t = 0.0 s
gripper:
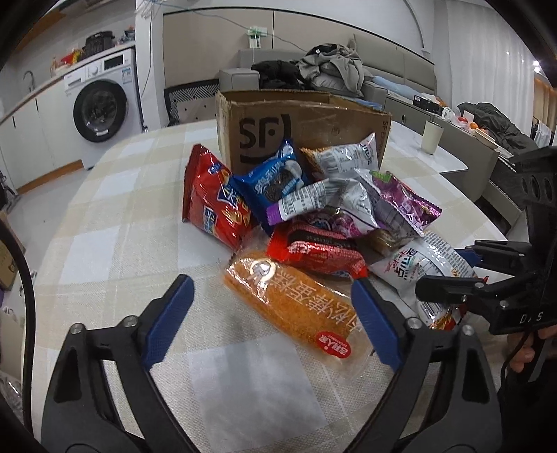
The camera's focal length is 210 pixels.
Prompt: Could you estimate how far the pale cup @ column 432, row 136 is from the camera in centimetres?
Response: 78.8 centimetres.

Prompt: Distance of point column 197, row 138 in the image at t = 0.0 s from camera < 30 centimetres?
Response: No.

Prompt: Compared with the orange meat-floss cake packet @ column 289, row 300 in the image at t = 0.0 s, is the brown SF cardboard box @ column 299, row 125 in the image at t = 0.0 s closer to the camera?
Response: No.

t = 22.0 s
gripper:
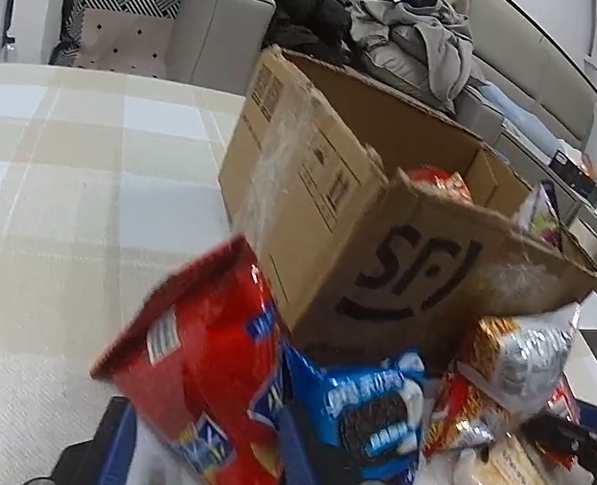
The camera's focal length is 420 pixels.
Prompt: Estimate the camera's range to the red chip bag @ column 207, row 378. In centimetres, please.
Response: 13.2 centimetres.

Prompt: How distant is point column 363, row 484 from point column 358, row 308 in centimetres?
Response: 12.8 centimetres.

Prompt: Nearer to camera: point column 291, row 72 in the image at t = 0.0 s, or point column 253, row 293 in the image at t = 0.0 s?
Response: Point column 253, row 293 in the image at t = 0.0 s.

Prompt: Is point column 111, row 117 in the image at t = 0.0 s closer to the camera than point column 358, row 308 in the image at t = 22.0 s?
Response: No.

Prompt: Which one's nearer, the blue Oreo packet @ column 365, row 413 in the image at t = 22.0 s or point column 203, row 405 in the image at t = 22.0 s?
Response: Point column 203, row 405 in the image at t = 22.0 s.

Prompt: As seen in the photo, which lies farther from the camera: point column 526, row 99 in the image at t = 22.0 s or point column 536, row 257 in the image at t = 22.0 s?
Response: Point column 526, row 99 in the image at t = 22.0 s.

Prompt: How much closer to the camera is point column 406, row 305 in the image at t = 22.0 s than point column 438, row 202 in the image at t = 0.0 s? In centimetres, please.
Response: 10.7 centimetres.

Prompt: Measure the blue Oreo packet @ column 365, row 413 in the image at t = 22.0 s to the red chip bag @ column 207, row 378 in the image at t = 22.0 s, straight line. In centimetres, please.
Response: 7.2 centimetres.

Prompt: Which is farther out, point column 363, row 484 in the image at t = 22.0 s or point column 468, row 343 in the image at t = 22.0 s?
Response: Point column 468, row 343 in the image at t = 22.0 s.

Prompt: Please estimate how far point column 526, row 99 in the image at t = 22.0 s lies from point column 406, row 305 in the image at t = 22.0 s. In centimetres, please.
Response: 362.6 centimetres.

